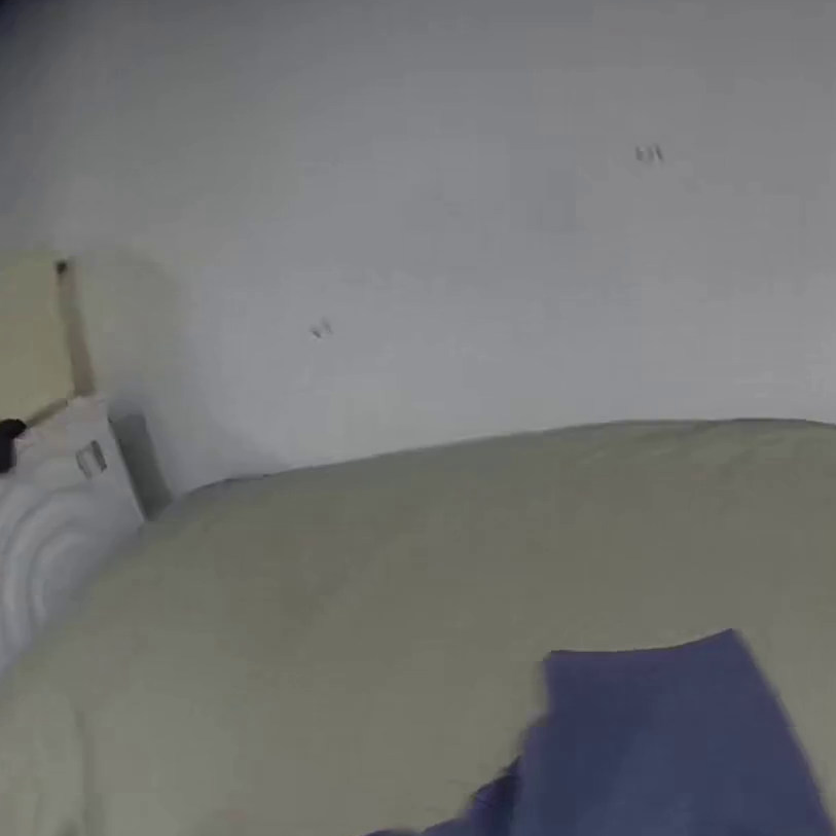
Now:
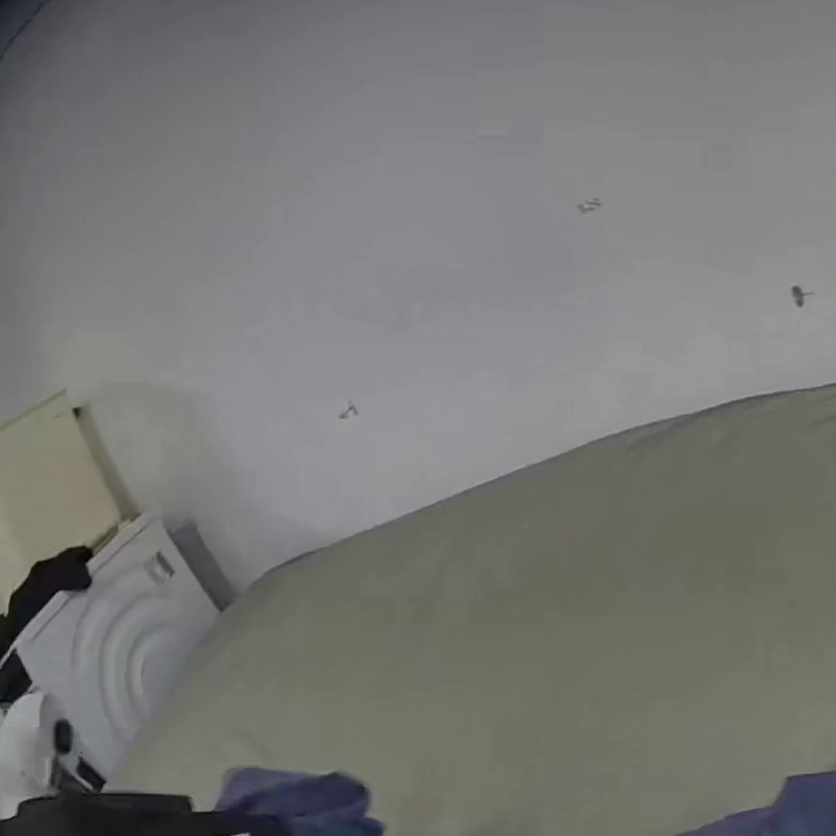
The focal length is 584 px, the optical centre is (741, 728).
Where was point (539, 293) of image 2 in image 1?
[562, 239]
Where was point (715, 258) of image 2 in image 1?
[775, 248]
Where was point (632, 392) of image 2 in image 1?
[638, 379]
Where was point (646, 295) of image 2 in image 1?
[683, 271]
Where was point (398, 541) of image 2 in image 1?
[326, 496]
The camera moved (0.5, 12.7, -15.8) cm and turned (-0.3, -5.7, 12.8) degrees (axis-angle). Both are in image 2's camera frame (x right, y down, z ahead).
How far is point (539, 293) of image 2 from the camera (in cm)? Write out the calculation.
Match in image 1: (562, 239)
Lens distortion: too large to triangulate
Depth by eye: about 88.1 cm
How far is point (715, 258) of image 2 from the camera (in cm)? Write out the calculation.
Match in image 1: (775, 248)
Lens distortion: too large to triangulate
Depth by eye: about 87.1 cm
